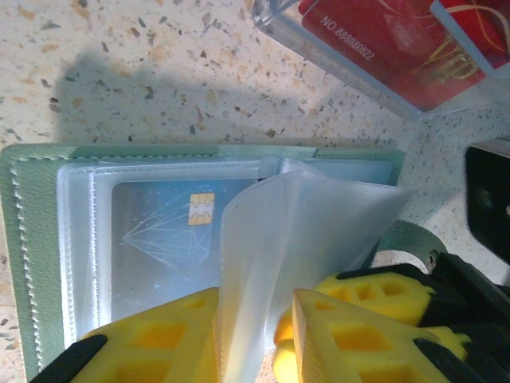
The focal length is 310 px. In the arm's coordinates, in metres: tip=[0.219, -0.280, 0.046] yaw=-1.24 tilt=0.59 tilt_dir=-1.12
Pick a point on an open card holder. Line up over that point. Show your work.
Open card holder: at (32, 239)
Going straight down, the gripper lands at: (231, 274)
Offset right in the picture ≈ -0.052 m
Offset up in the picture ≈ 0.025 m
Picture right, in the arm's axes = (cos(yaw), sin(yaw)) = (cos(-1.24), sin(-1.24)) = (0.325, -0.946)
Picture up, in the arm's axes = (-sin(yaw), cos(yaw)) = (0.946, 0.325)
Move = offset right × picture right + offset up × picture up = -0.052 × (0.325, -0.946) + 0.025 × (0.946, 0.325) = (0.007, 0.057) m
Goal = tip + move = (0.219, -0.280) + (0.007, 0.057) = (0.226, -0.223) m
Distance to move = √(0.007² + 0.057²) = 0.057 m
Lined up already (within 0.02 m)? 0.057 ≥ 0.02, so no
